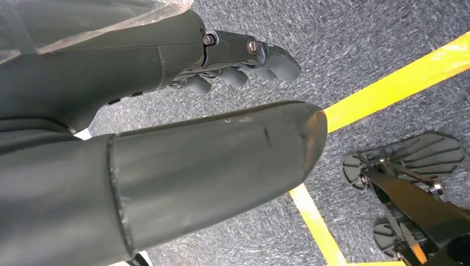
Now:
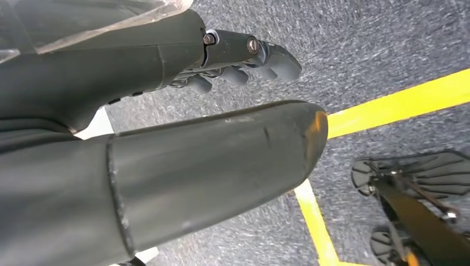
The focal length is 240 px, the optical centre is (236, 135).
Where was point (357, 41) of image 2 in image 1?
[326, 43]
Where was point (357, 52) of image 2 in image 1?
[328, 53]
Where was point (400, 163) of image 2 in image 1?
[388, 152]
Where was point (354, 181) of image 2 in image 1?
[347, 177]
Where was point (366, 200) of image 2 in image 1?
[362, 194]
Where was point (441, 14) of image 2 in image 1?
[396, 8]
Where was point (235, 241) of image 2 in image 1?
[240, 261]
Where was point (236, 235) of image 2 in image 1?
[241, 253]
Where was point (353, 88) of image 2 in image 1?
[330, 87]
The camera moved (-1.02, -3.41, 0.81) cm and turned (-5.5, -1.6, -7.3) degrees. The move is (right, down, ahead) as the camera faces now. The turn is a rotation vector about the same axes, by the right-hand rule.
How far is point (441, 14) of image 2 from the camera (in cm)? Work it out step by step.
Same point in image 1: (396, 8)
Lens distortion: small
Without the rotation = (396, 8) rotated by (5.5, 1.6, 7.3) degrees = (433, -2)
Disparity in y = -2 − 14 = -16 px
Pixels from centre = -2 − 135 = -137 px
Depth = (focal length × move down − pixels from centre × move ahead) / disparity = (240 × (-3.41) − (-137) × 0.81) / (-16) = (-818.4 − (-110.97)) / (-16) = -707.43 / (-16) = 44.2 cm
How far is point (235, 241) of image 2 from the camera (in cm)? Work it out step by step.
Same point in image 1: (240, 261)
Lens distortion: small
Without the rotation = (240, 261) rotated by (5.5, 1.6, 7.3) degrees = (232, 233)
Disparity in y = 233 − 241 = -8 px, too small to triangulate
Estimated depth ≈ 104.4 cm
